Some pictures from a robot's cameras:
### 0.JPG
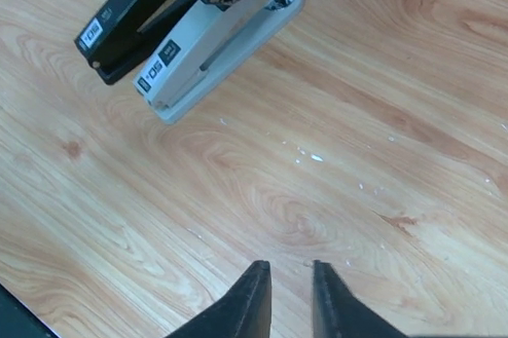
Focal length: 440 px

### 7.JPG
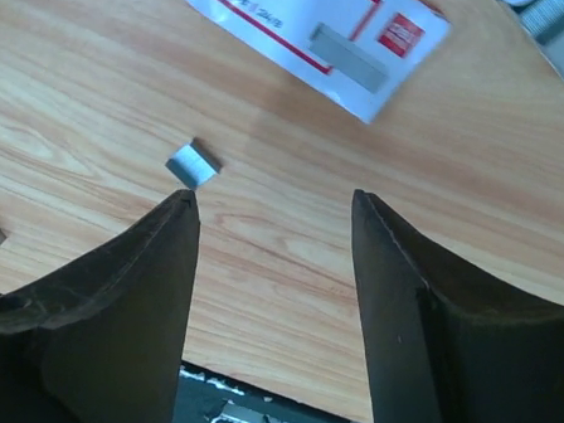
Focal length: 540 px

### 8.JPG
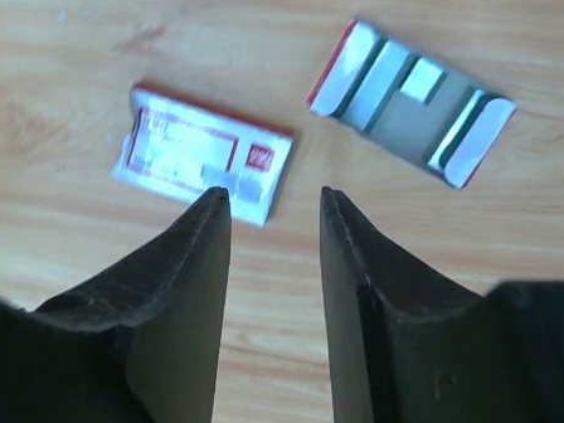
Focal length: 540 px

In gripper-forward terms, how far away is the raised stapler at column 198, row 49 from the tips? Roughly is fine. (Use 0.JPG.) For the fingertips to be even with the raised stapler at column 198, row 49, the arm must advance 21 centimetres.
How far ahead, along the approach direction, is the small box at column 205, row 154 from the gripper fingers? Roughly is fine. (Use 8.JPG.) Measured along the approach axis, the fingertips are short of the small box at column 205, row 154 by 5 centimetres.
